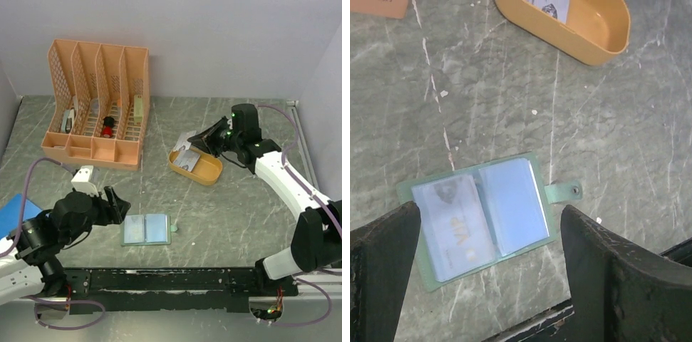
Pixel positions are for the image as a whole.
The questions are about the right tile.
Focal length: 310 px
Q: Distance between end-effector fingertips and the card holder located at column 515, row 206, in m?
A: 0.180
